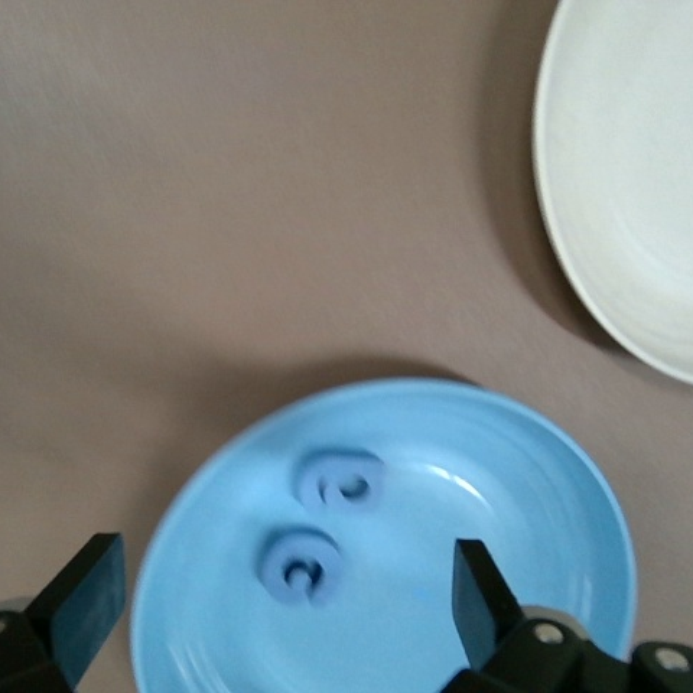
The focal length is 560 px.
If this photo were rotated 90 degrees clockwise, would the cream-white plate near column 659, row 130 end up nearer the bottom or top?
bottom
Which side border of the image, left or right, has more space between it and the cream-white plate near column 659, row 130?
left
